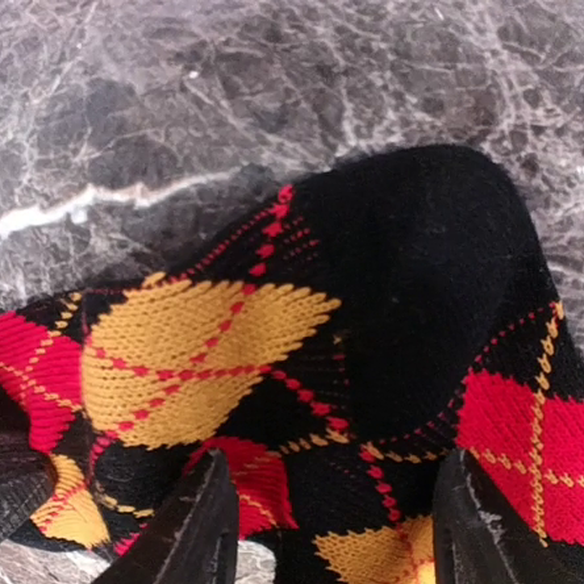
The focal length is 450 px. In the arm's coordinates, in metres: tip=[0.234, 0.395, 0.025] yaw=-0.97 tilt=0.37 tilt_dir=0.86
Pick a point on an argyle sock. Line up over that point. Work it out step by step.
Argyle sock: at (368, 328)
Spot straight below the gripper: (338, 469)
Error right in the image ≈ 0.006 m
Error up in the image ≈ 0.028 m
Image right, in the arm's axes = (cos(yaw), sin(yaw)) = (cos(-0.97), sin(-0.97)) = (0.565, -0.825)
Image up, in the arm's axes = (-sin(yaw), cos(yaw)) = (0.825, 0.565)
Move = error right * image right + error up * image up = 0.006 * (0.565, -0.825) + 0.028 * (0.825, 0.565) = (0.026, 0.011) m
Target = tip + move = (0.234, 0.395) + (0.026, 0.011) = (0.260, 0.406) m
Length of the move = sqrt(0.026^2 + 0.011^2) = 0.028 m
Lined up before the move (within 0.02 m)? 0.028 >= 0.02, so no
